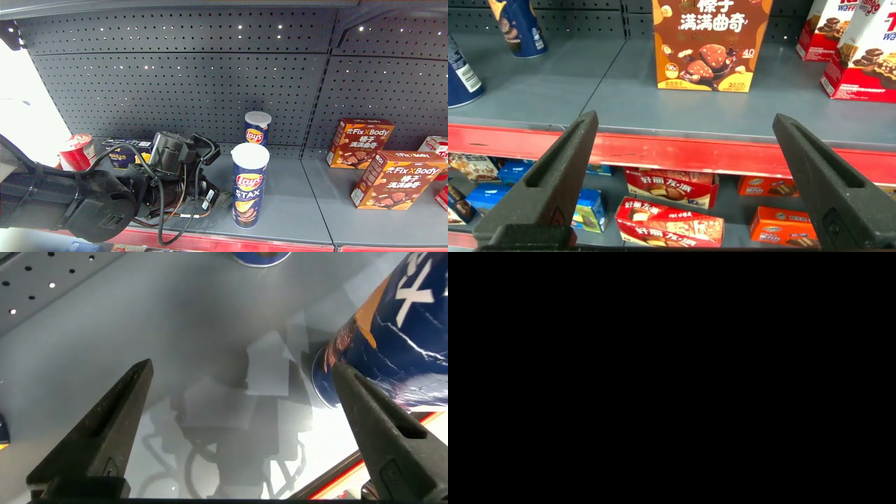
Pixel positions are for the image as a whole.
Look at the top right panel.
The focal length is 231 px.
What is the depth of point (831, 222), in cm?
7.9
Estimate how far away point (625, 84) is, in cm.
35.4
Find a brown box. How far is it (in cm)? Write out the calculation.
Pixel: (712, 46)
Edge pixels: (655, 46), (759, 46)
Apparent size = 759 - 655 = 104 px
Physical size ~ 13.2 cm
Depth = focal length * physical size / apparent size = 231 * 13.2 / 104 = 29.3 cm
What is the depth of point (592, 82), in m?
0.361
